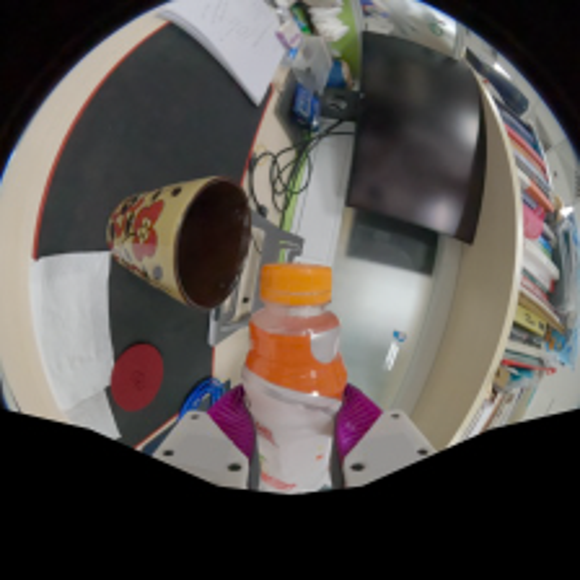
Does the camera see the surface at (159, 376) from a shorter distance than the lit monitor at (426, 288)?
I can't answer that: there isn't a lit monitor in the photo.
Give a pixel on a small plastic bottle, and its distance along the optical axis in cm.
(296, 358), 9.7 cm
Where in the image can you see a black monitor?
(415, 143)
